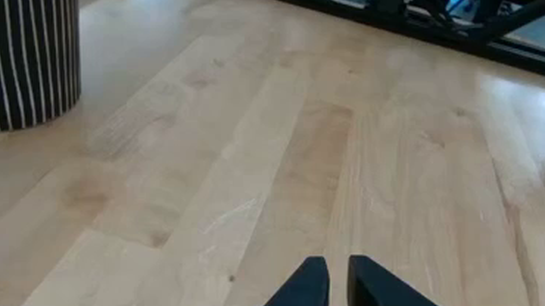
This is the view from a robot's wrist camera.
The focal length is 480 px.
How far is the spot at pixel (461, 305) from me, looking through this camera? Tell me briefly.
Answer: The camera sees the spot at pixel (461, 305) at a depth of 0.28 m.
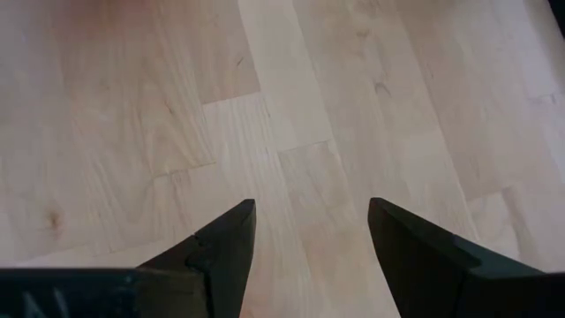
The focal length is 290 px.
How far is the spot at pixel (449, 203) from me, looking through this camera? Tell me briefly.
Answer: The camera sees the spot at pixel (449, 203) at a depth of 0.23 m.
